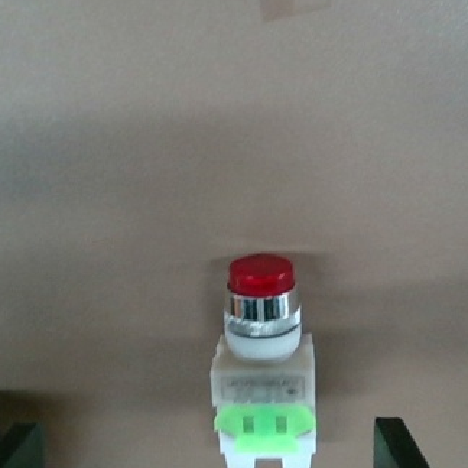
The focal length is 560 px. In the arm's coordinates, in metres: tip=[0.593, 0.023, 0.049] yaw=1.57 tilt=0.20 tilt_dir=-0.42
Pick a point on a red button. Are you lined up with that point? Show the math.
Red button: pixel (267, 367)
Going straight down, the gripper lands at: (225, 372)
Gap right in the picture ~ 0.015 m
Gap up in the picture ~ 0.002 m
Picture right, in the arm's axes = (cos(yaw), sin(yaw)) = (cos(1.57), sin(1.57)) = (0.001, 1.000)
Picture up, in the arm's axes = (-sin(yaw), cos(yaw)) = (-1.000, 0.001)
Move = gap right * picture right + gap up * picture up = 0.015 * (0.001, 1.000) + 0.002 * (-1.000, 0.001) = (-0.002, 0.015) m
Target = tip + move = (0.593, 0.023) + (-0.002, 0.015) = (0.591, 0.038) m
Distance to move = sqrt((-0.002)**2 + 0.015**2) = 0.015 m
Lined up (within 0.02 m)? 0.015 < 0.02, so yes
